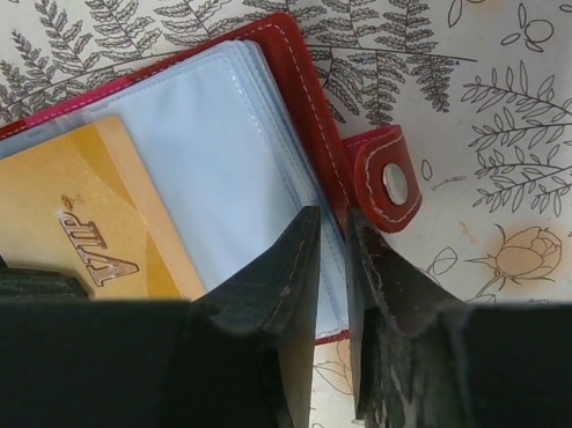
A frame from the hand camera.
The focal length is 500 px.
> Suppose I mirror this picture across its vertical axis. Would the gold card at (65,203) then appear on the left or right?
Right
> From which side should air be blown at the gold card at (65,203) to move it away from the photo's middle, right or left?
Right
